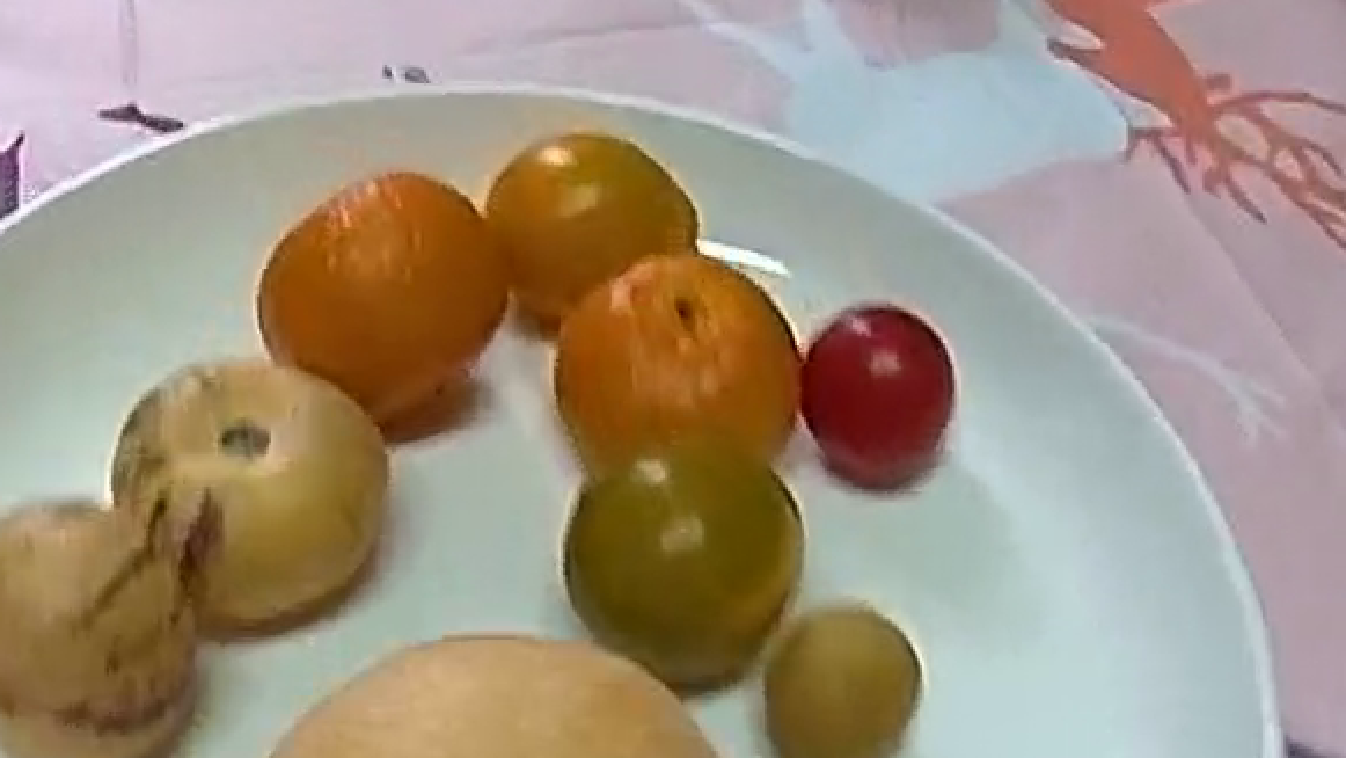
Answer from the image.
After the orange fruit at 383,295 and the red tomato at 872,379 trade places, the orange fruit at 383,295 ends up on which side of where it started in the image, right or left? Right
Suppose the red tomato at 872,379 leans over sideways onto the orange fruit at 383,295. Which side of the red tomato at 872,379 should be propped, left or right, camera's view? Left
